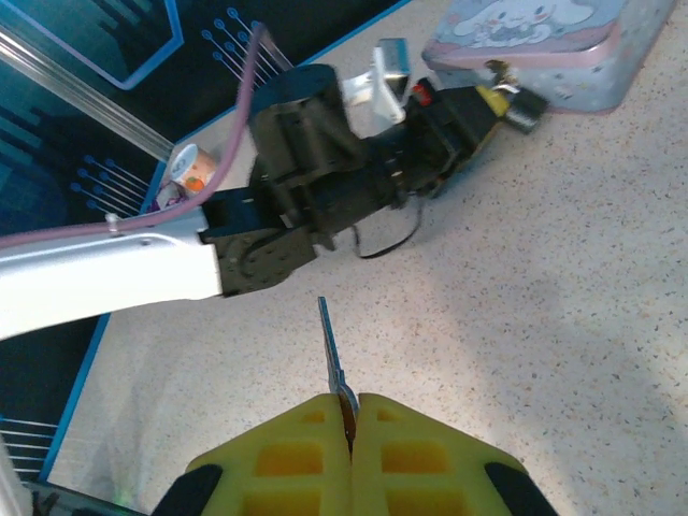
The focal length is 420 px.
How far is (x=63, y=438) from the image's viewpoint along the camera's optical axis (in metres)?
0.715

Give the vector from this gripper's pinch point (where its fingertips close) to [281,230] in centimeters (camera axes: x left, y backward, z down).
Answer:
(4.8, -21.4, -5.8)

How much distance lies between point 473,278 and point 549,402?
0.378 feet

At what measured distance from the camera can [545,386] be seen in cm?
29.2

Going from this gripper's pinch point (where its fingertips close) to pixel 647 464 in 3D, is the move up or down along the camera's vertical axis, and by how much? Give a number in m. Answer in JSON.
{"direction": "down", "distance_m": 0.083}

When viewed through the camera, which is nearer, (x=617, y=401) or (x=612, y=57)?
(x=617, y=401)

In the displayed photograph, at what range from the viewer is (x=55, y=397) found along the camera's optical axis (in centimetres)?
75.3

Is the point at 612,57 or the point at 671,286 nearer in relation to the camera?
the point at 671,286

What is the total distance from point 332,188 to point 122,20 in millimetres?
694

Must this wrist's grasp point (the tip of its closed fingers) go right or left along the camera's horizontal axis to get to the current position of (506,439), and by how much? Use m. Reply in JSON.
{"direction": "right", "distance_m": 0.112}

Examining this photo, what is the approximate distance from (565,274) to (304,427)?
11.69 inches

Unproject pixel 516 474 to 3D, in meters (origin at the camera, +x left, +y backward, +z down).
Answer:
(-0.025, -0.061, 0.031)

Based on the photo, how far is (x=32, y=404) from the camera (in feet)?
2.388

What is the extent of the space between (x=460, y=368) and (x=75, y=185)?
868 mm

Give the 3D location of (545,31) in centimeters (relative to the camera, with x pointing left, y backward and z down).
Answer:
(-15.9, -33.2, -18.4)

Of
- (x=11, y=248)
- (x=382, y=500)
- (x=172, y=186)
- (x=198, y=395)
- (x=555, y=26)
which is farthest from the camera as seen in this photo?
(x=172, y=186)

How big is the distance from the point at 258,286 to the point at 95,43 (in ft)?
2.508

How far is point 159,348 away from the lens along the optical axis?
63.3 cm

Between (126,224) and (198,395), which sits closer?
(126,224)

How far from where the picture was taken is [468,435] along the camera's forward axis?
7.2 cm

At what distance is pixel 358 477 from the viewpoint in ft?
0.198

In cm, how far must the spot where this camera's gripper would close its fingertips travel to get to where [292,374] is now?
36.4

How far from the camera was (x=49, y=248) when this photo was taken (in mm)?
266

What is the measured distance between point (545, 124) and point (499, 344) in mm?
209

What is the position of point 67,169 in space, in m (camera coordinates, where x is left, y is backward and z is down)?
(0.569, -0.851, -0.190)

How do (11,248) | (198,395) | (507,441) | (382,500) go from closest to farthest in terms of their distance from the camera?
(382,500), (11,248), (507,441), (198,395)

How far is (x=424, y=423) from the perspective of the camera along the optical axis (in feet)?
0.252
